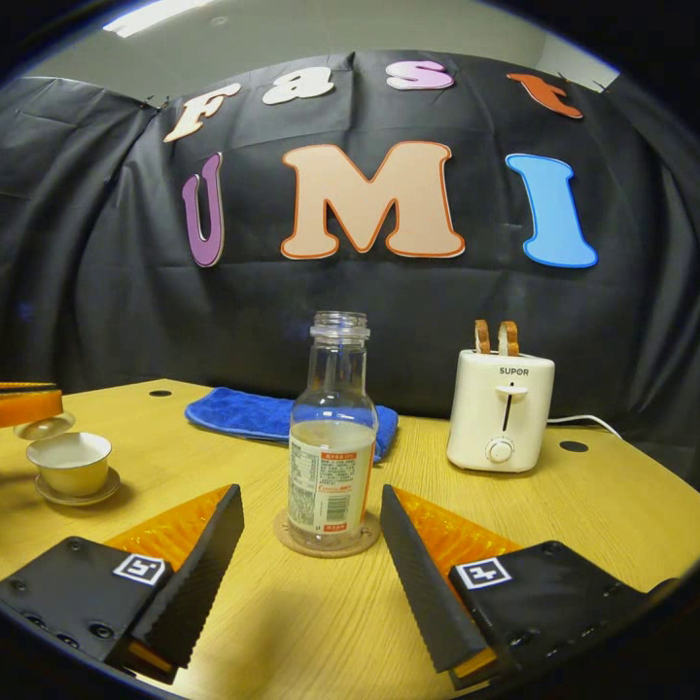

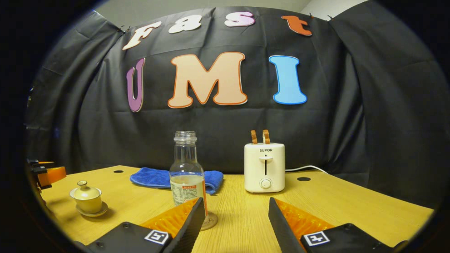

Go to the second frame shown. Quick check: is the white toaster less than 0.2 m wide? Yes
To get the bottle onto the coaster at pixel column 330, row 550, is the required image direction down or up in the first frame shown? down
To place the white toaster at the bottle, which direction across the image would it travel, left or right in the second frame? left
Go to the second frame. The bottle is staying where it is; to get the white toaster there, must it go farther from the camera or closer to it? closer
